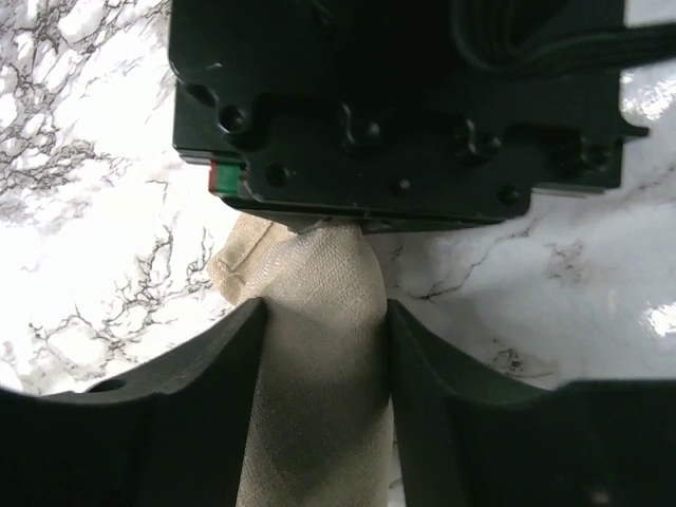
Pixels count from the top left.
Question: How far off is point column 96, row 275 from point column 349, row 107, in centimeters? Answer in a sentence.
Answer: distance from point column 349, row 107 to point column 96, row 275 is roughly 24.0 centimeters

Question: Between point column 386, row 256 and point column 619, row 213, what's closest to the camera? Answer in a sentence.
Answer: Of point column 386, row 256 and point column 619, row 213, the shallower in depth is point column 619, row 213.

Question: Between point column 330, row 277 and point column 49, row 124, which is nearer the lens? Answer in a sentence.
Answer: In the depth comparison of point column 49, row 124 and point column 330, row 277, the closer one is point column 330, row 277.

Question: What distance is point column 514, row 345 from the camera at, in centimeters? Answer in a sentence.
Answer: The distance from the camera to point column 514, row 345 comes out to 15.4 centimeters.

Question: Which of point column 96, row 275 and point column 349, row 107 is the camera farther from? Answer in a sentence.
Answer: Between point column 96, row 275 and point column 349, row 107, the object deeper in the scene is point column 96, row 275.

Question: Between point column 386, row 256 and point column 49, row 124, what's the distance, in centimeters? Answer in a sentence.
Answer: From point column 386, row 256 to point column 49, row 124 it is 23.5 centimeters.

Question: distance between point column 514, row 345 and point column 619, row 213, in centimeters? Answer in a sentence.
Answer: A string stretched from point column 514, row 345 to point column 619, row 213 would measure 5.8 centimeters.

